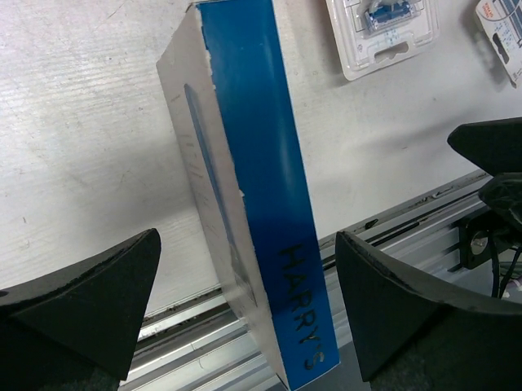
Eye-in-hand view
**How far forward is the box located at (x=222, y=69), measured from the fingertips along where the gripper points?**
roughly 1.4 inches

**How far laterally do the gripper fingers have to travel to be aligned with the box located at (x=222, y=69)?**
left: 0.4 inches

